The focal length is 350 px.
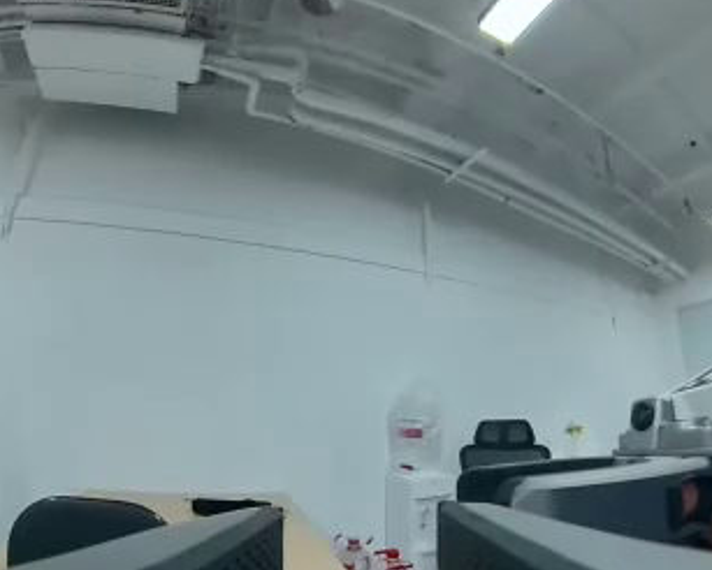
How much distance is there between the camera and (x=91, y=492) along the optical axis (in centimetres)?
130.6

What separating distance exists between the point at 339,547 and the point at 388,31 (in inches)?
132.90

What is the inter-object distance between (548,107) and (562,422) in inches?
112.56

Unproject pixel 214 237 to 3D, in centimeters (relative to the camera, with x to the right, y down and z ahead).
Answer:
(-84.3, -29.9, 204.2)

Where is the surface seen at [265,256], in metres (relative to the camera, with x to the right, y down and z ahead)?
(-0.550, -0.184, 2.123)

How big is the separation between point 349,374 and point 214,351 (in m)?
0.80

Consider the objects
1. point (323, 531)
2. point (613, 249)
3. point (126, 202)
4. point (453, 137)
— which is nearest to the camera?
point (323, 531)

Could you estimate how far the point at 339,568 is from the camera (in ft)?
2.71

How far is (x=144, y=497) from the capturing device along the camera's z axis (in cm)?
136.1

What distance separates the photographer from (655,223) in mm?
3760

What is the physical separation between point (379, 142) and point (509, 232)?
1580 mm

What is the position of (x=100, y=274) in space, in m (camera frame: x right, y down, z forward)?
(-1.417, -0.100, 1.727)

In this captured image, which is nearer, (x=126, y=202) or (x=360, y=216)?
(x=126, y=202)

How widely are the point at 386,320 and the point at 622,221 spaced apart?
3.33 meters

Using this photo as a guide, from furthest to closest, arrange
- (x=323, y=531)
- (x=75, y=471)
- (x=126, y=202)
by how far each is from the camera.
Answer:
(x=126, y=202)
(x=323, y=531)
(x=75, y=471)

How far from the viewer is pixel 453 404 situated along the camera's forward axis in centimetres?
227.6

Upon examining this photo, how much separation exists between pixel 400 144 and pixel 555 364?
2.25 meters

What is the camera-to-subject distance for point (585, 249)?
3.55 metres

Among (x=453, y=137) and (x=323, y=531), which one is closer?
(x=323, y=531)

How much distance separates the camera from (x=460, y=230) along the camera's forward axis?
9.208ft

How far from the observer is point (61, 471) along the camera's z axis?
1318 millimetres

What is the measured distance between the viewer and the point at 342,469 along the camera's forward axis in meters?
1.86

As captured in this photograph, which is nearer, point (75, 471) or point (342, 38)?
point (75, 471)
